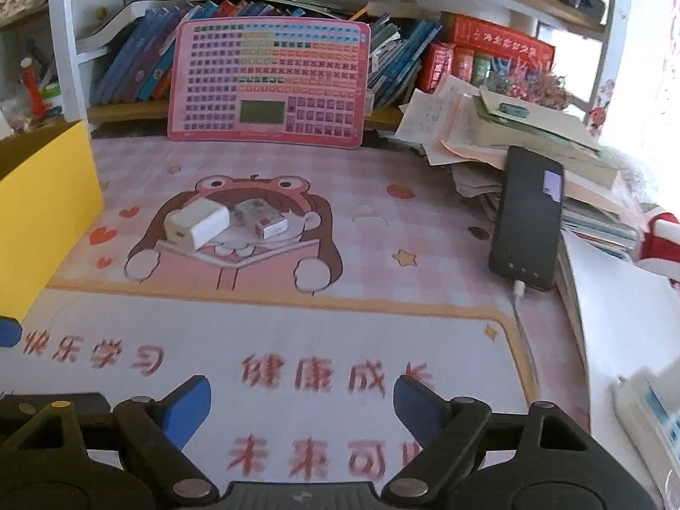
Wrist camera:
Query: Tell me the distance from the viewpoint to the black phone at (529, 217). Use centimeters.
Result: 32.5 centimeters.
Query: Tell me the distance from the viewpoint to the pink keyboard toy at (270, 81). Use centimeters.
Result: 50.7 centimeters.
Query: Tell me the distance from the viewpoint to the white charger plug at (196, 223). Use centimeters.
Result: 33.3 centimeters.
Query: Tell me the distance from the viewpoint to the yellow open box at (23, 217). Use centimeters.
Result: 25.8 centimeters.
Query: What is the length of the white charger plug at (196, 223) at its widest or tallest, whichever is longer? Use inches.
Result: 2.6 inches.
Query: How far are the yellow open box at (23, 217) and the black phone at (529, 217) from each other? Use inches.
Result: 19.4 inches.
